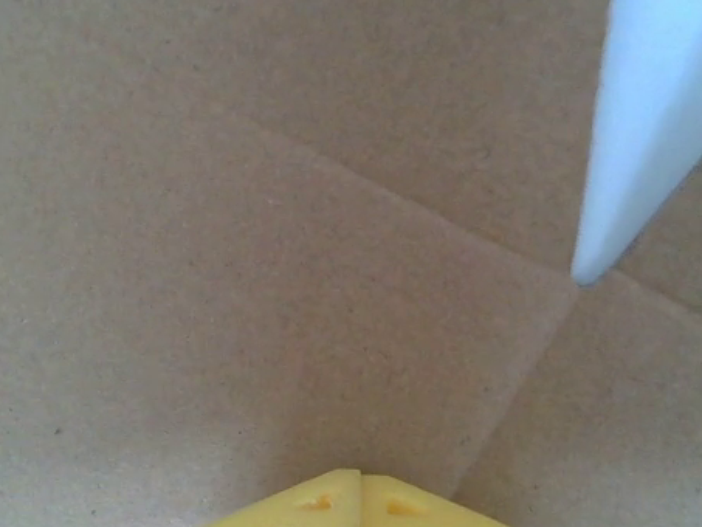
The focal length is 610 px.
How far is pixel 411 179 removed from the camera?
0.273 ft

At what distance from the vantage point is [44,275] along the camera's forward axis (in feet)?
0.297

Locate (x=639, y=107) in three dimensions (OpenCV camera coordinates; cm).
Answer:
(3.7, -2.0, 7.8)

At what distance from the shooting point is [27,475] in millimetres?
99

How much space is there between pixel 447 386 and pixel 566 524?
3.0cm

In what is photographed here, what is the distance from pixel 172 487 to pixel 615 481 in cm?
6.9

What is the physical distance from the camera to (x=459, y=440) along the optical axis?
0.302 feet

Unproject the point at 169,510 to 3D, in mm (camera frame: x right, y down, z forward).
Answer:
(-30, 40, 99)

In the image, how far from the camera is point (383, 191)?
0.084 meters

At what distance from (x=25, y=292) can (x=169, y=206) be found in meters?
0.027

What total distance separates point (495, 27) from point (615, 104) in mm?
19

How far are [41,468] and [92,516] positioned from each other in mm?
12

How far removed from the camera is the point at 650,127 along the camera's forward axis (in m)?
0.079

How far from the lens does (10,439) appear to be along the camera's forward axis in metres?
0.098

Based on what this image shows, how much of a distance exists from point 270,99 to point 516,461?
0.064 metres

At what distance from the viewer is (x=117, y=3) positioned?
81mm

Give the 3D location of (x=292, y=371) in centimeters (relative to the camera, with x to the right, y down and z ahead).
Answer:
(-0.9, 1.6, 9.1)

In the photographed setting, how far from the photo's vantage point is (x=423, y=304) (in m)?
0.087
